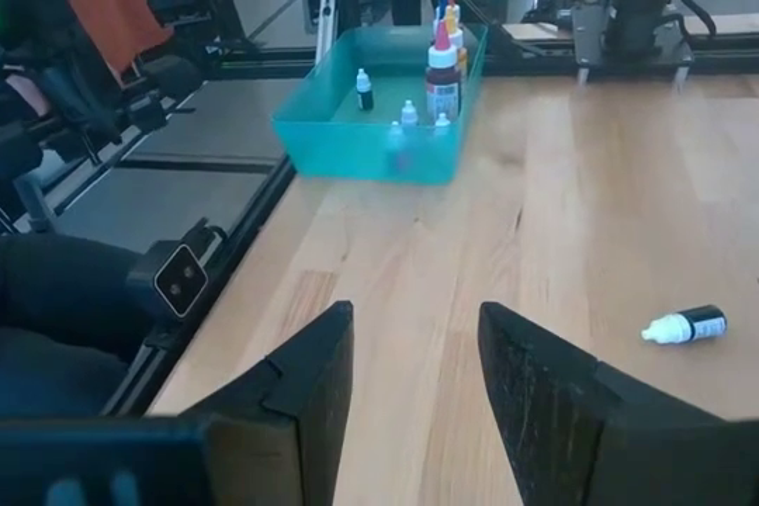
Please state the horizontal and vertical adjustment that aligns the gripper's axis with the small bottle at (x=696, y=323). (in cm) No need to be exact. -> Right 19 cm and down 9 cm.
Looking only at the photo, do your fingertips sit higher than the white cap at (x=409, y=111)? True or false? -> False.
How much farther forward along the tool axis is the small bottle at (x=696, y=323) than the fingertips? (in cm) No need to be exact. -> Approx. 15 cm.
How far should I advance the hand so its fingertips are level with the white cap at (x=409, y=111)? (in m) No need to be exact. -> Approx. 0.39 m.
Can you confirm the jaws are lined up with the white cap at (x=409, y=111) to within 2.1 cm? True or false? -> False.
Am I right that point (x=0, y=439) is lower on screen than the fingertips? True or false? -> True.
